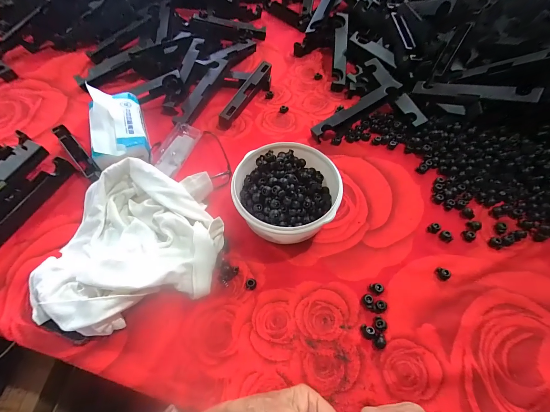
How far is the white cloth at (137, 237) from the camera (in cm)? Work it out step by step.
Opposite edges: (31, 272), (214, 271)
Actual span ≈ 27.7 cm
Apparent span = sqrt((214 - 31)^2 + (272 - 271)^2) = 183 px
Focal length ≈ 260 px
Distance from the camera = focal length * actual span / apparent span = 260 * 27.7 / 183 = 39.4 cm
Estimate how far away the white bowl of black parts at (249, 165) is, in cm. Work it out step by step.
Opposite edges: (230, 192), (342, 192)
Actual span ≈ 18.3 cm
Apparent span = 342 - 230 = 112 px
Distance from the camera = focal length * actual span / apparent span = 260 * 18.3 / 112 = 42.5 cm
